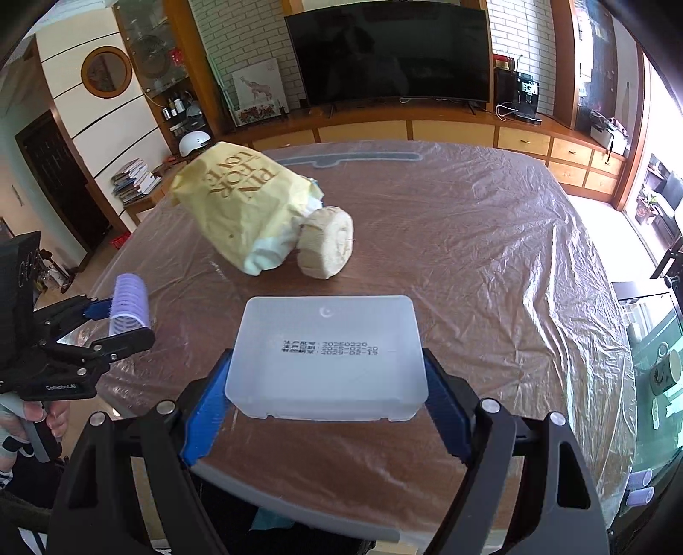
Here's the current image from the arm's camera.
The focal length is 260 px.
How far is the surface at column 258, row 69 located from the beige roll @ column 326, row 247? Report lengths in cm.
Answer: around 217.0 cm
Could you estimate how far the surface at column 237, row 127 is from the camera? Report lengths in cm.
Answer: around 174.6 cm
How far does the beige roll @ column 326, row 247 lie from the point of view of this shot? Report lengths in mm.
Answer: around 186 mm
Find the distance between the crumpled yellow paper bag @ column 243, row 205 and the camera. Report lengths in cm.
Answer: around 18.5 cm
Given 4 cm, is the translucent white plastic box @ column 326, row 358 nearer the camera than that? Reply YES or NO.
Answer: NO
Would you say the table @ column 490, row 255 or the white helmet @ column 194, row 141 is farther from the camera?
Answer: the white helmet
